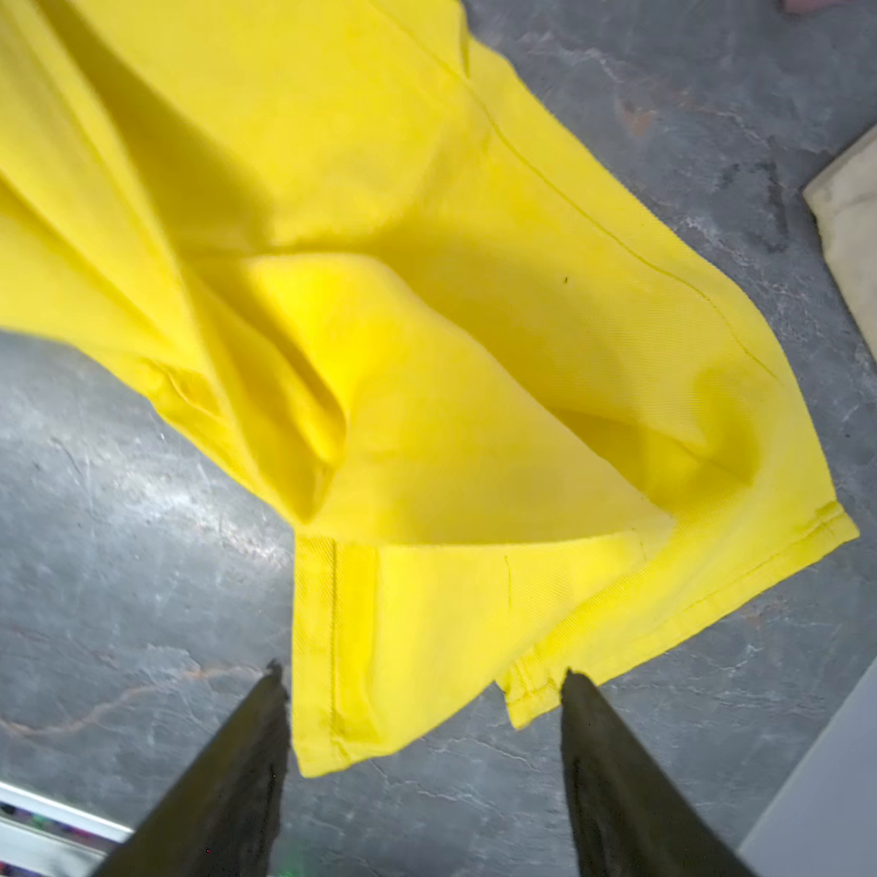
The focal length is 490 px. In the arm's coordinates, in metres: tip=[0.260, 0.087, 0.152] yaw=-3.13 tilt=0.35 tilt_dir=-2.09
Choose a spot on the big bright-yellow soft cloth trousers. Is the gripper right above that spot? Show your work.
Big bright-yellow soft cloth trousers: at (276, 199)
Spot straight below the gripper: (379, 542)
Gap right in the image ≈ -0.036 m
Gap up in the image ≈ 0.118 m
Image right, in the arm's axes = (cos(yaw), sin(yaw)) = (cos(-3.13), sin(-3.13)) = (-1.000, -0.012)
Image up, in the arm's axes = (-sin(yaw), cos(yaw)) = (0.012, -1.000)
Move = gap right × image right + gap up × image up = -0.036 × (-1.000, -0.012) + 0.118 × (0.012, -1.000) = (0.037, -0.118) m
Goal = tip + move = (0.260, 0.087) + (0.037, -0.118) = (0.297, -0.031) m
Distance to move = √(0.037² + (-0.118)²) = 0.124 m
Lined up (within 0.02 m)? 0.124 ≥ 0.02, so no
